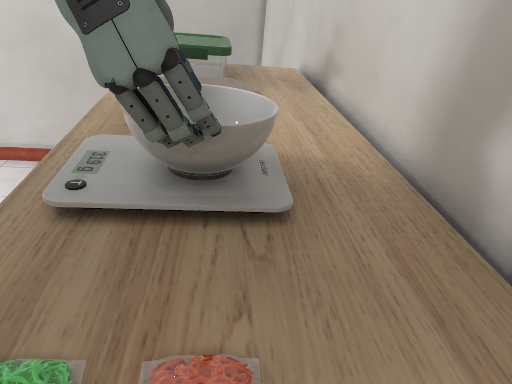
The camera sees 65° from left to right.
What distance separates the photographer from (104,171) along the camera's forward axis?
39.3cm

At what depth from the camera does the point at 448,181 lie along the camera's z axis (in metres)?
0.423

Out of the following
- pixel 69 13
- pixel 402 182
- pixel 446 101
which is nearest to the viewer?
pixel 69 13

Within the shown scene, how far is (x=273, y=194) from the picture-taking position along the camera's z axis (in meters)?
0.379

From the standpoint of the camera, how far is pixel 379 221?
0.387 meters

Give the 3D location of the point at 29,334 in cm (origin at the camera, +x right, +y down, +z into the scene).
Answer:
(-13.1, 8.2, 23.4)

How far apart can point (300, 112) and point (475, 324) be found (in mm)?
500

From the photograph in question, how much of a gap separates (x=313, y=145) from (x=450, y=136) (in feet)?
0.615

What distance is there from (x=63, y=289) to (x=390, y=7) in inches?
21.52

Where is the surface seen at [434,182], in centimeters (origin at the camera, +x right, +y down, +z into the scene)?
(19.8, -1.1, 44.9)

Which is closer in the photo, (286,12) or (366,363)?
(366,363)

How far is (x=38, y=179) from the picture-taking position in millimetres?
405

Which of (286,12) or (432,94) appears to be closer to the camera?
(432,94)

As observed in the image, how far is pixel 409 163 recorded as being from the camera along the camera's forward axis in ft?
1.659

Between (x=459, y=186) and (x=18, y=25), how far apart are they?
201.8 cm

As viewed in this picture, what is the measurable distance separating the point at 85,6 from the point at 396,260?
11.24 inches

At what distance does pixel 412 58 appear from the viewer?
506mm

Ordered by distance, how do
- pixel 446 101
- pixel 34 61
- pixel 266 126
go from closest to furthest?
pixel 266 126 → pixel 446 101 → pixel 34 61

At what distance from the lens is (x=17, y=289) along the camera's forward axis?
0.265 metres

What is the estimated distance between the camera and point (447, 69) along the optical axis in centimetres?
43.1

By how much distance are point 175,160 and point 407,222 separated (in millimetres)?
226

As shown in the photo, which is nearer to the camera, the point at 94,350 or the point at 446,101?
the point at 94,350

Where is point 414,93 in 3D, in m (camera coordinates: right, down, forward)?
(0.195, -0.121, 0.499)
